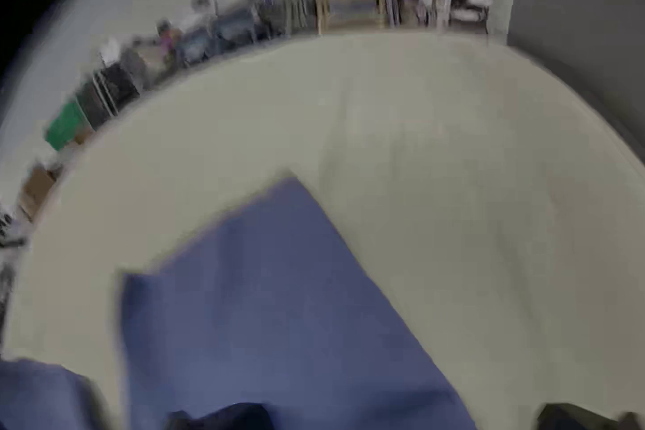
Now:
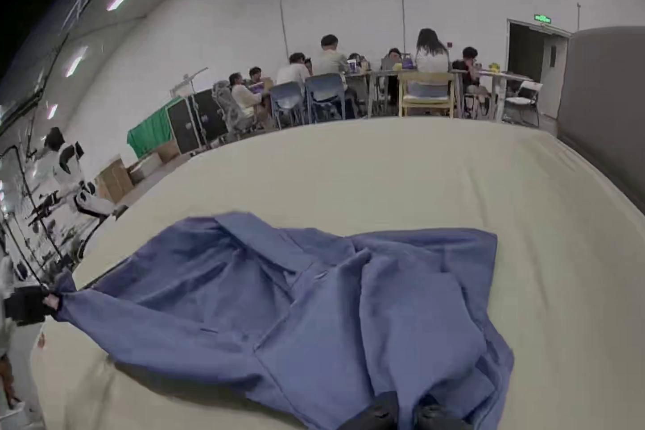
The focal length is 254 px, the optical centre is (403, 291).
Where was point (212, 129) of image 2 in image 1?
[123, 94]
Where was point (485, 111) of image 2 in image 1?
[424, 25]
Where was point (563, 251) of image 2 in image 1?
[513, 310]
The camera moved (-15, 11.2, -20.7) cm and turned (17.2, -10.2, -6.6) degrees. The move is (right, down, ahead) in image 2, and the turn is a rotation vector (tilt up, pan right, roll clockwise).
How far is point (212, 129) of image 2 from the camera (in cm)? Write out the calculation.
In image 1: (123, 94)
Lens distortion: too large to triangulate
Estimated depth ≈ 345.3 cm
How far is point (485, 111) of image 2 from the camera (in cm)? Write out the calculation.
In image 1: (424, 25)
Lens distortion: too large to triangulate
Estimated depth ≈ 306.7 cm
